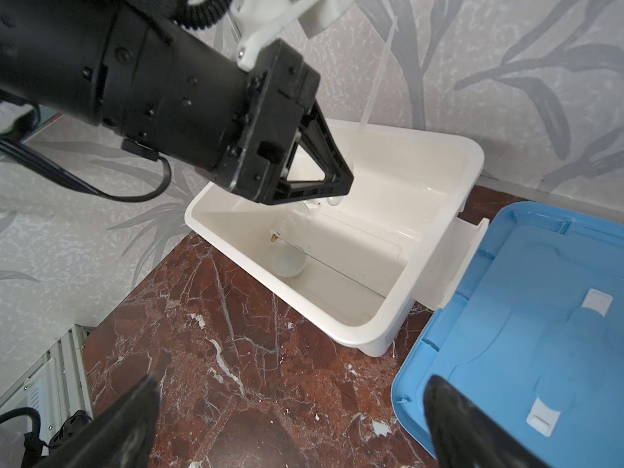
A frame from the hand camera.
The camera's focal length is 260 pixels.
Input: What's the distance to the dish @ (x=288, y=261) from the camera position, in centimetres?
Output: 46.1 centimetres
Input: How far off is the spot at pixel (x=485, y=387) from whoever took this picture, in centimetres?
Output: 31.0 centimetres
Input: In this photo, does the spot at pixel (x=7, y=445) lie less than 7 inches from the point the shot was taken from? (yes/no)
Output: no
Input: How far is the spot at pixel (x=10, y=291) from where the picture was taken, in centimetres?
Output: 47.5 centimetres
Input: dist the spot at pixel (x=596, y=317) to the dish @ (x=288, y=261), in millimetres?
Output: 382 millimetres
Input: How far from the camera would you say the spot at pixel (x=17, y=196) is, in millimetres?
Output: 434 millimetres
